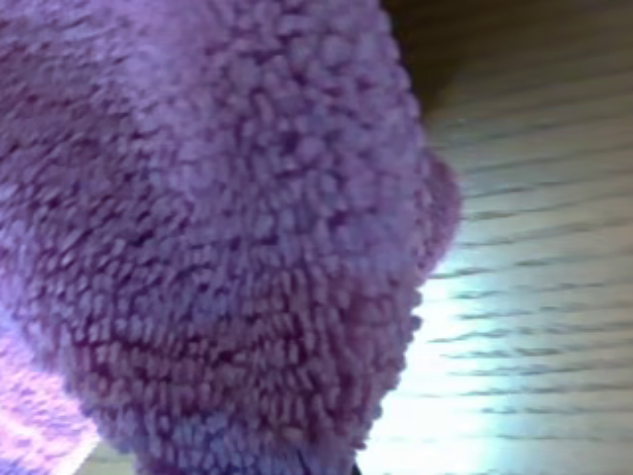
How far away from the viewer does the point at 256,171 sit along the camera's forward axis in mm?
86

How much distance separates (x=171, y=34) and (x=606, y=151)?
0.077m

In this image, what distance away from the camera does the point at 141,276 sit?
8.7 centimetres

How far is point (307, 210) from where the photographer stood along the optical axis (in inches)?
3.31

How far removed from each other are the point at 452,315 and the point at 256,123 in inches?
2.72

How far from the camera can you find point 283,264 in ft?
0.273

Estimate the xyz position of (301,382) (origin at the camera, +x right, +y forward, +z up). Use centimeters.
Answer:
(-0.2, 7.9, -1.8)

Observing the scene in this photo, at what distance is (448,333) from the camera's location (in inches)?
5.43

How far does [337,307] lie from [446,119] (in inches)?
2.07

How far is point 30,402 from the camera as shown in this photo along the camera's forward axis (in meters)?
0.160

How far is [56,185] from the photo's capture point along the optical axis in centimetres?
9.6

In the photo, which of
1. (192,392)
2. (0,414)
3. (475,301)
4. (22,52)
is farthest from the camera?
(0,414)

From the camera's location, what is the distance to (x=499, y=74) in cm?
11.4

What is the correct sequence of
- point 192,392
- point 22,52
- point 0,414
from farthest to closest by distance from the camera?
point 0,414 → point 22,52 → point 192,392

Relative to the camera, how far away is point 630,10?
0.345 ft

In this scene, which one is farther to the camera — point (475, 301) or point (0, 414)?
point (0, 414)

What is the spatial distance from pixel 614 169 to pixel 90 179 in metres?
0.090

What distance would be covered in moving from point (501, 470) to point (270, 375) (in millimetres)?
93

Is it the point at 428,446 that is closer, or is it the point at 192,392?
the point at 192,392

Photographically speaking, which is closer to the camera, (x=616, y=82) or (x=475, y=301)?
(x=616, y=82)

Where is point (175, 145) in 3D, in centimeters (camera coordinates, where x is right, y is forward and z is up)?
(-2.0, 9.1, 1.3)

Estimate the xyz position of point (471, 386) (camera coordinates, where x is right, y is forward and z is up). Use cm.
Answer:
(3.4, 14.3, -3.2)

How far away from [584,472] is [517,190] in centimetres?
6.8
